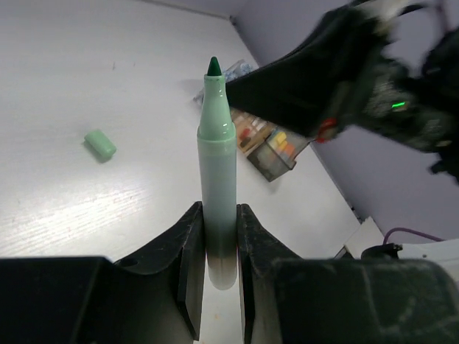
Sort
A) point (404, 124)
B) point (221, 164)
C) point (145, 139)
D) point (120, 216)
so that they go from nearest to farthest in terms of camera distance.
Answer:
point (221, 164), point (404, 124), point (120, 216), point (145, 139)

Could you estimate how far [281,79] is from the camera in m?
0.217

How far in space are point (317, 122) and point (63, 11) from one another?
0.497m

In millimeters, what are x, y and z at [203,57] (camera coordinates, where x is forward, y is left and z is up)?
(678, 60, 267)

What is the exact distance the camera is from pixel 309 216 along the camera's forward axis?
24.51 inches

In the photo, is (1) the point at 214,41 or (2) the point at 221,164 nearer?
(2) the point at 221,164

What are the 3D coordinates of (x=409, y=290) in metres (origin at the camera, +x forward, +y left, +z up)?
(0.033, -0.021, -0.014)

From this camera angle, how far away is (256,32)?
87.7 centimetres

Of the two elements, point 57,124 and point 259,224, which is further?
point 57,124

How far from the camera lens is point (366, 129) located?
23.8cm

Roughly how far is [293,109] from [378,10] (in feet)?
0.278

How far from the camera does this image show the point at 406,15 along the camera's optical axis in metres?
0.629

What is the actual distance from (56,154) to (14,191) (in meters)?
0.068

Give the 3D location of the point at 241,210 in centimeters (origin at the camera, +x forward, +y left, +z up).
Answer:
(12.7, -0.5, -1.7)

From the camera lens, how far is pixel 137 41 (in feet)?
1.856

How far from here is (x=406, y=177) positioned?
69.9 centimetres

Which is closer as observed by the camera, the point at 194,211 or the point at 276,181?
the point at 194,211

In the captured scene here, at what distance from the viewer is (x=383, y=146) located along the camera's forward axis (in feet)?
2.361

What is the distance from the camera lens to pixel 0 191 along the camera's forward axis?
311mm

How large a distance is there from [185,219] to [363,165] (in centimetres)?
74.9

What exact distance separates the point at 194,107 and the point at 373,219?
0.569 m

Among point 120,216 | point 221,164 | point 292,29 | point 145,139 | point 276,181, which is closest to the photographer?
point 221,164

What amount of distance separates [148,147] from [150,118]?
0.062 metres
